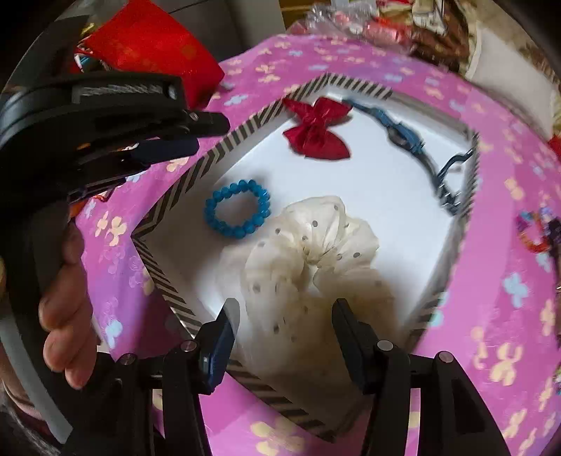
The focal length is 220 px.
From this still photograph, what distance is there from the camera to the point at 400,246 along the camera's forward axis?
15.2 cm

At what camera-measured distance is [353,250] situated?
0.139m

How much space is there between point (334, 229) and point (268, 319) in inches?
2.80

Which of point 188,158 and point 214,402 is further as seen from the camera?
point 188,158

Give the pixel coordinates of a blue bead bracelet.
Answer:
(261, 206)

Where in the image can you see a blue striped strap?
(403, 133)

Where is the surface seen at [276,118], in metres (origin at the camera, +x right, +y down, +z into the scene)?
(-0.007, -0.156, 0.225)

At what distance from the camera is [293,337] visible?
0.388 ft

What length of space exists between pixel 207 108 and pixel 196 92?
0.041 metres

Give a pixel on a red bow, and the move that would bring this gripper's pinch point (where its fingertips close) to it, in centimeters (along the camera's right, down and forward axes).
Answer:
(315, 129), offset (3.3, -16.1, 7.0)

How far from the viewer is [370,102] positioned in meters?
0.228

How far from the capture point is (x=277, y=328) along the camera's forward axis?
0.118 meters

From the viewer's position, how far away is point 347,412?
0.109m

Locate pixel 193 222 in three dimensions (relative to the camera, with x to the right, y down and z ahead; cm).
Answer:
(-8.7, -2.6, 19.7)

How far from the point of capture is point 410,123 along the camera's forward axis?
0.207 metres

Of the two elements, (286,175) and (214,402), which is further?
(286,175)

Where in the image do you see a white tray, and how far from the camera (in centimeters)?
[185, 180], 18.5 centimeters

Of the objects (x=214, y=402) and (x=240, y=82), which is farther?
(x=240, y=82)

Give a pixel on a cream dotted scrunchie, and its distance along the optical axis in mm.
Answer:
(308, 253), 141 mm

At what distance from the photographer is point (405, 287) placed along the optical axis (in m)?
0.139

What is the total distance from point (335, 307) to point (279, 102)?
229mm

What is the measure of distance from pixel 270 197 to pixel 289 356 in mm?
134
